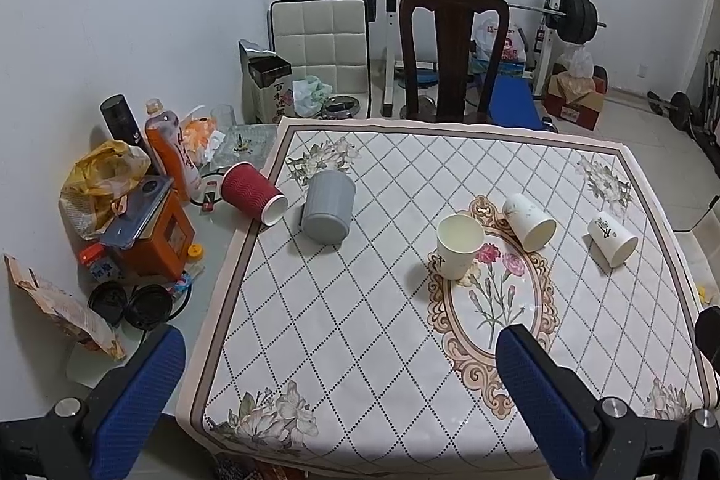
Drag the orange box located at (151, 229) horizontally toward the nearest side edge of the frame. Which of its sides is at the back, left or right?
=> right
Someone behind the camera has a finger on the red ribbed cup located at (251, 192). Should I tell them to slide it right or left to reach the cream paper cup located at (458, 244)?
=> right
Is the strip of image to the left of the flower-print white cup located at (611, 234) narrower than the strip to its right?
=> no
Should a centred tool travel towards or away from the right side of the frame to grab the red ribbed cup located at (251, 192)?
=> away from
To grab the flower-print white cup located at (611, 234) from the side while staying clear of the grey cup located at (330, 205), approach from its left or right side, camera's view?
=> right
